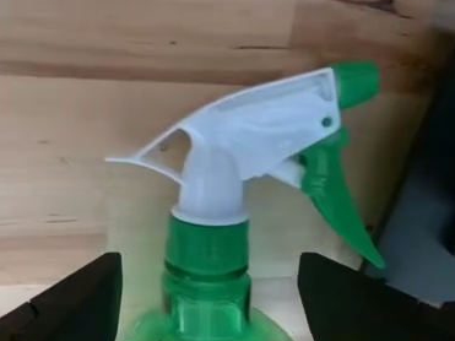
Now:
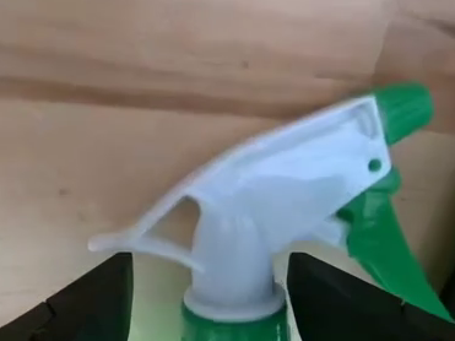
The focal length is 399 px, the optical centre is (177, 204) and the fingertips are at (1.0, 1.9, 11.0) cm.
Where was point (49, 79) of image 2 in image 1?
[30, 60]
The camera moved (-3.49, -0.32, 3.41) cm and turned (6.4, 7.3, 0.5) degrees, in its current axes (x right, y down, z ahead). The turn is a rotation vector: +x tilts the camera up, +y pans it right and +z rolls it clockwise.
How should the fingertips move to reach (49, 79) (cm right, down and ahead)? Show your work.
Match in image 1: (30, 60)
Lens distortion: small
Without the rotation = (30, 60) rotated by (-6.4, -7.3, -0.5) degrees = (-26, 104)
Disparity in x = -26 - 49 = -75 px
Pixels from centre = -26 - 177 = -203 px
Depth = (focal length * move right - pixels from centre * move ahead) / disparity = (399 * (-3.49) - (-203) * 3.41) / (-75) = (-1392.51 - (-692.23)) / (-75) = -700.28 / (-75) = 9.3 cm
Right of the camera = (x - centre x) * depth / focal length = (49 - 177) * 9.3 / 399 = -3.0 cm
Down from the camera = (y - centre y) * depth / focal length = (79 - 204) * 9.3 / 399 = -2.9 cm
Offset = (right, down, depth) - fingertips = (-3.0, -2.9, 9.3) - (1.0, 1.9, 11.0) = (-4.0, -4.8, -1.7) cm
If I closed now, would that point be between the fingertips? no
